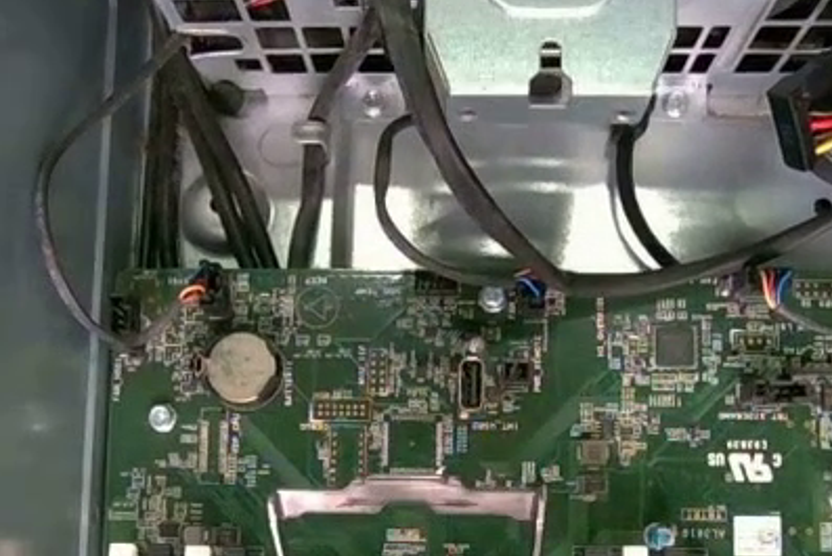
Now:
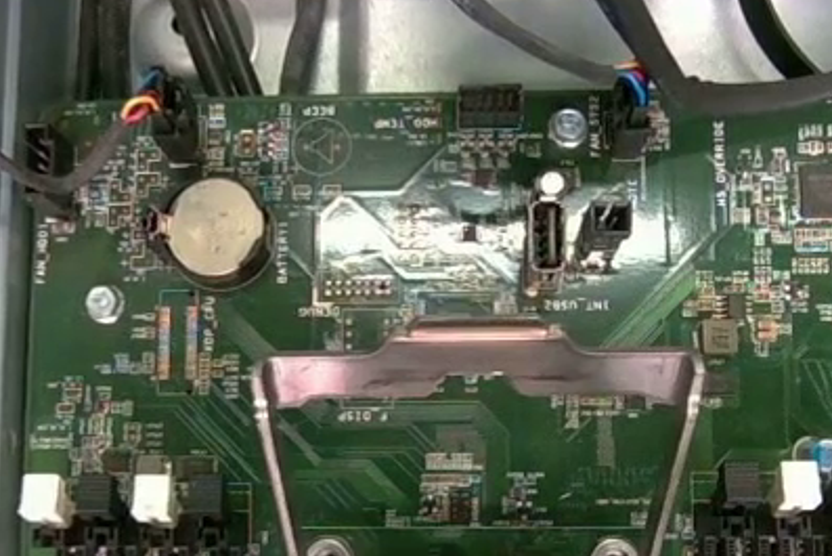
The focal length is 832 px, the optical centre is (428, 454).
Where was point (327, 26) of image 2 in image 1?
[325, 203]
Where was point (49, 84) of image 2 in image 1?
[121, 248]
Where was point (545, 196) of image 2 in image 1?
[471, 355]
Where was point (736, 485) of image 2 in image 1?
out of view
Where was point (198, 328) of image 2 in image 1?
[227, 436]
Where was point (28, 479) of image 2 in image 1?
[112, 546]
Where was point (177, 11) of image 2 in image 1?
[214, 197]
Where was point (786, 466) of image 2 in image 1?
[626, 550]
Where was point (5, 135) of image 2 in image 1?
[94, 302]
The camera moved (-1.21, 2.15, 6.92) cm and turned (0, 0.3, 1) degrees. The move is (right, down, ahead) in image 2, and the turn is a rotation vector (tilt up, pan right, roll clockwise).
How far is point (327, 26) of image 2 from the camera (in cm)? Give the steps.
Same point in image 1: (325, 203)
Lens distortion: small
With the camera's turn undone = (325, 203) rotated by (0, -0.3, -1) degrees = (316, 205)
Parallax in y = 205 − 26 = 179 px
Pixels from centre = 205 − 454 = -249 px
Depth = (focal length × move down − pixels from centre × move ahead) ÷ parallax = (832 × 2.15 − (-249) × 6.92) ÷ 179 = (1788.8 − (-1723.08)) ÷ 179 = 3511.88 ÷ 179 = 19.6 cm
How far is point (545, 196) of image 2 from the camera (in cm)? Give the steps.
Same point in image 1: (471, 355)
Lens distortion: small
With the camera's turn undone = (471, 355) rotated by (0, -0.3, -1) degrees = (465, 354)
Parallax in y = 354 − 196 = 158 px
Pixels from centre = 354 − 454 = -100 px
Depth = (focal length × move down − pixels from centre × move ahead) ÷ parallax = (832 × 2.15 − (-100) × 6.92) ÷ 158 = (1788.8 − (-692)) ÷ 158 = 2480.8 ÷ 158 = 15.7 cm
